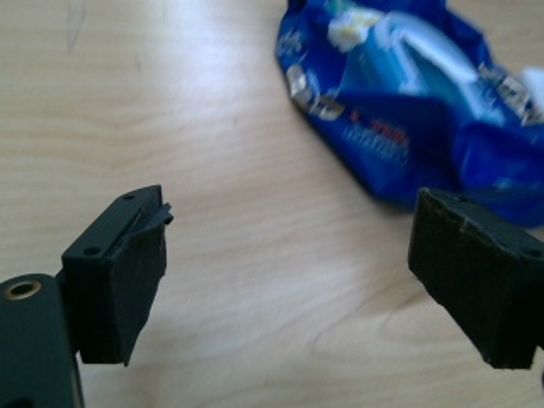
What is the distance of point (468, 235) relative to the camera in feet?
0.260

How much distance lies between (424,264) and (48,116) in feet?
0.549

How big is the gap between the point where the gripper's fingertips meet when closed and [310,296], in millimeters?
44

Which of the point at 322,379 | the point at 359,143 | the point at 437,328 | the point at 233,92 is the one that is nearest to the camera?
the point at 322,379

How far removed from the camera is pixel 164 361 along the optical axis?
0.114 m

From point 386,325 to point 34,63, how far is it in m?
0.210

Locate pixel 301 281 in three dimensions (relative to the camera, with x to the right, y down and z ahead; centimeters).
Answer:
(1.1, 3.0, 14.2)

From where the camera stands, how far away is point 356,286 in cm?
14.6

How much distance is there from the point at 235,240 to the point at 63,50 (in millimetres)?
151

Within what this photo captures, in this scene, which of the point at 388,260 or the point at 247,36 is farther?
the point at 247,36

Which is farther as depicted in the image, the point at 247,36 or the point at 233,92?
the point at 247,36

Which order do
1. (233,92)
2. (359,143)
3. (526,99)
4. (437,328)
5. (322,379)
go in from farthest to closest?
(526,99), (233,92), (359,143), (437,328), (322,379)

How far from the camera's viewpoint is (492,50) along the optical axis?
1.039ft

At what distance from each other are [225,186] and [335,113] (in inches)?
2.80

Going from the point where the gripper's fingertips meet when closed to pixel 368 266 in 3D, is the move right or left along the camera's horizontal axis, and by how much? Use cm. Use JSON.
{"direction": "right", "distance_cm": 3.6}

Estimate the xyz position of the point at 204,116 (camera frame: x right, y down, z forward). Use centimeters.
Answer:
(-3.4, -4.5, 18.7)

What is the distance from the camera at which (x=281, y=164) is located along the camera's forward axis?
17.7 centimetres

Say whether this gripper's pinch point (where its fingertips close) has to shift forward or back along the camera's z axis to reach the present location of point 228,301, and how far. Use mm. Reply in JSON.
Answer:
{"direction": "forward", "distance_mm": 18}

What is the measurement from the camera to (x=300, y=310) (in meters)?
0.134

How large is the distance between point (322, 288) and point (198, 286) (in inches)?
1.85

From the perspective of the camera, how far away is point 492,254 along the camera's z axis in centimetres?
7.3

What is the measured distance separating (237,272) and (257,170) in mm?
53

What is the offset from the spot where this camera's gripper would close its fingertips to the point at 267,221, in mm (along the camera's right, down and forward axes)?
(-5, 5, 43)

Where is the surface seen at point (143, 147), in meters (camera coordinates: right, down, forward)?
(-0.059, -0.026, 0.165)

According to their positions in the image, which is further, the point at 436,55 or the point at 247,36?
the point at 247,36

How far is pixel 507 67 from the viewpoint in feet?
0.987

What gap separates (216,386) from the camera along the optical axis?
11.3 centimetres
